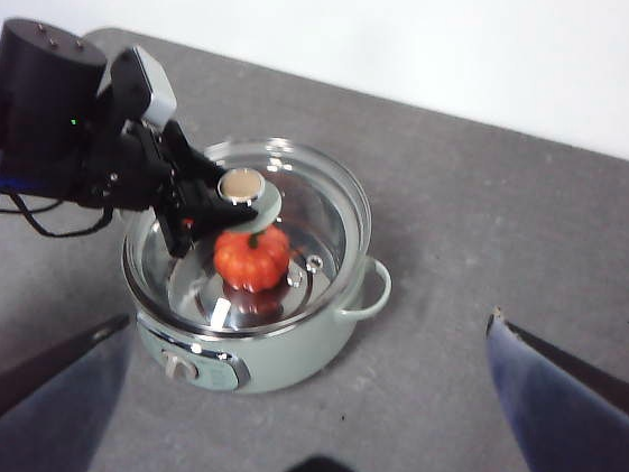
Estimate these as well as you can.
For this image, is point (592, 274) less than 1.4 metres away from the camera? (yes/no) -> yes
Please tell me the depth of point (0, 149) as seen from the camera. -> ~0.337 metres
So how far away from us is point (377, 270) in this picture? -> ~0.500 metres
